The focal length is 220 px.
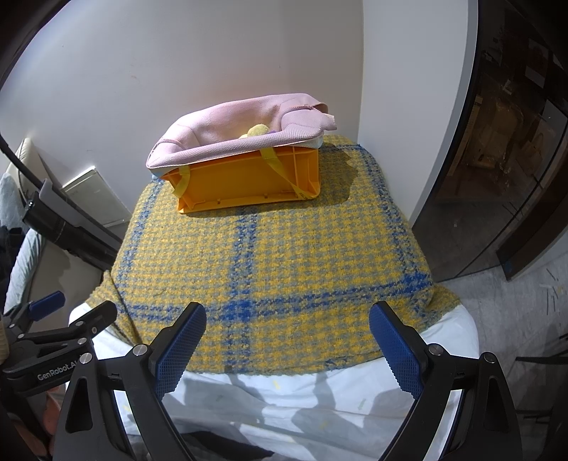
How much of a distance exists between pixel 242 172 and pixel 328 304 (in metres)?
0.251

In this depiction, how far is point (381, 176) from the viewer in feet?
1.387

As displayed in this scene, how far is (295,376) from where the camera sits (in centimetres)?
24.4

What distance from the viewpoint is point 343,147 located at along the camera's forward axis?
48.7cm

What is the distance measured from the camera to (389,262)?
0.313 metres

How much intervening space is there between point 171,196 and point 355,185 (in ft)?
1.339

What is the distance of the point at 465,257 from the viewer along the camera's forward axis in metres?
0.630

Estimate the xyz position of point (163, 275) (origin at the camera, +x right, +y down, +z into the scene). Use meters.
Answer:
(-0.219, 0.056, 0.346)

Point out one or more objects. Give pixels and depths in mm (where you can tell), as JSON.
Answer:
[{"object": "white sheet", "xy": [320, 397], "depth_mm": 219}, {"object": "clamp", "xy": [59, 338]}, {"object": "orange plastic crate", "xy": [247, 181], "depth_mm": 373}, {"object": "yellow-and-blue checked blanket", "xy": [284, 262], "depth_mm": 337}, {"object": "pink cloth bag", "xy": [242, 124], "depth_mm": 415}]

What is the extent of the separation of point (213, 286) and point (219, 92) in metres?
0.469

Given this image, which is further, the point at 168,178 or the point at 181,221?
the point at 181,221

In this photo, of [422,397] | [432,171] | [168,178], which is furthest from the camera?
[168,178]

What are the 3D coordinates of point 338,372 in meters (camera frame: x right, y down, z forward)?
(0.065, 0.162, 0.235)

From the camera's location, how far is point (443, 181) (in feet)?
0.930

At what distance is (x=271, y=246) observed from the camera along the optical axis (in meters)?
0.357

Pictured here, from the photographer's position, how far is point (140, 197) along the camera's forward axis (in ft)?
1.593

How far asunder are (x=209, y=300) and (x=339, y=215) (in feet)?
0.845

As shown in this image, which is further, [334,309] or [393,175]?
[393,175]
